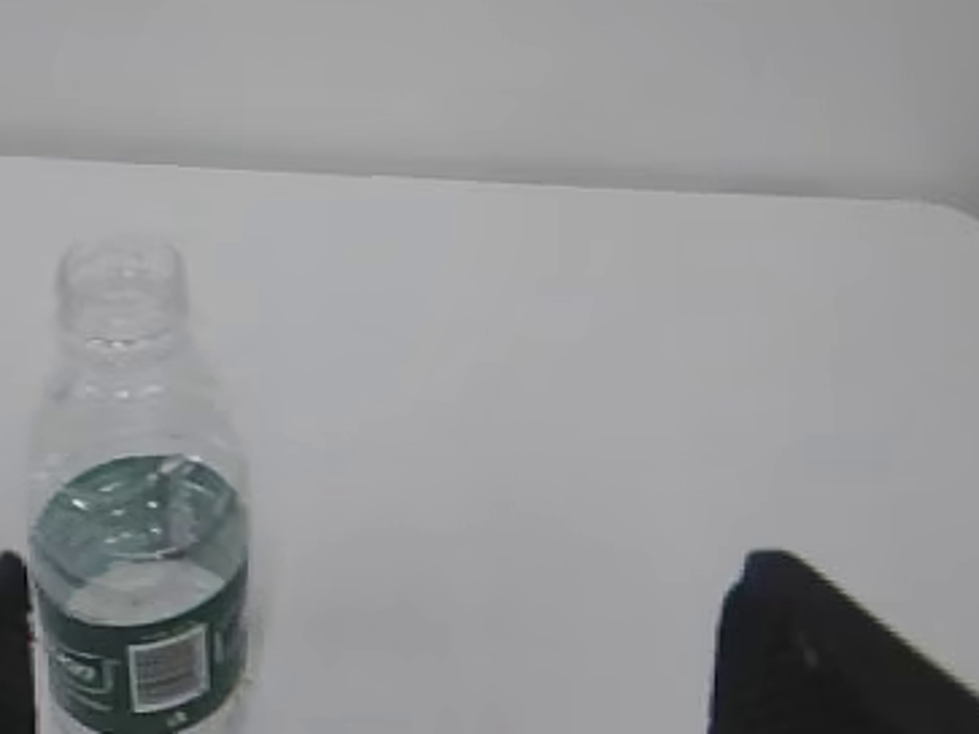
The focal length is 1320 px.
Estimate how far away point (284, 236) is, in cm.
60.8
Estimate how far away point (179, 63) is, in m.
0.642
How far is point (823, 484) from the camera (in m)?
0.501
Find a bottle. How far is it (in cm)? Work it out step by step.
Location: (136, 452)
Opposite edges: (32, 509), (245, 504)
Size in pixels = sqrt((245 - 32)**2 + (509 - 504)**2) = 213 px
Physical size ~ 5.3 cm
Distance from the camera = focal length * physical size / size in pixels = 1320 * 5.3 / 213 = 32.8 cm
